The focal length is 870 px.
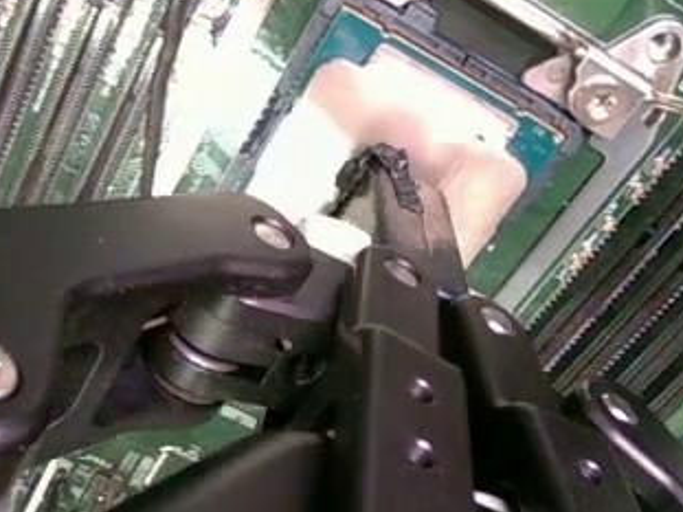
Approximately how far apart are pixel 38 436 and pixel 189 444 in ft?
0.451

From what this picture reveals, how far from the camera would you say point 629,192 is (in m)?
0.164

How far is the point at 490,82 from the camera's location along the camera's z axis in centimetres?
15.2

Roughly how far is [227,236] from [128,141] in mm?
61

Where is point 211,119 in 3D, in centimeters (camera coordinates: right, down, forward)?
(-2.4, -2.5, 15.9)

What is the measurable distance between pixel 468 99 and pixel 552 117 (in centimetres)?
1.5

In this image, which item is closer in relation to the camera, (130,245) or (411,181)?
(130,245)

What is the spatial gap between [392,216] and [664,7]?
2.28 inches

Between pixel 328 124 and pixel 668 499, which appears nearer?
pixel 668 499

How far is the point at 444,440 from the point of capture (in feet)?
0.290

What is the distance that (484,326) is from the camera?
0.126 metres

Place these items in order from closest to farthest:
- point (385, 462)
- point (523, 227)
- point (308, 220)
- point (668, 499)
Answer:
1. point (385, 462)
2. point (668, 499)
3. point (308, 220)
4. point (523, 227)

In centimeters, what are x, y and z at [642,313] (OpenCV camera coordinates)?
(6.0, 1.2, 17.6)

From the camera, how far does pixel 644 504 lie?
111 mm

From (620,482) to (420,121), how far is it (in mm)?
75

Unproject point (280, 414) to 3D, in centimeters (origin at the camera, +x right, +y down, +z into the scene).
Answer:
(-0.8, 2.1, 11.6)

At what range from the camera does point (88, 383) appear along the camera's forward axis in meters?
0.103

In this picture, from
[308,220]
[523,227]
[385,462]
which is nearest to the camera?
[385,462]

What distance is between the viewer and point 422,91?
0.150m

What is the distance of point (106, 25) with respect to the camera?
15.0 cm

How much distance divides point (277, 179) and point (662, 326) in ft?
0.275

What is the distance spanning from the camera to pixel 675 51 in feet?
0.494

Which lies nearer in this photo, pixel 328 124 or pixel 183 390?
pixel 183 390
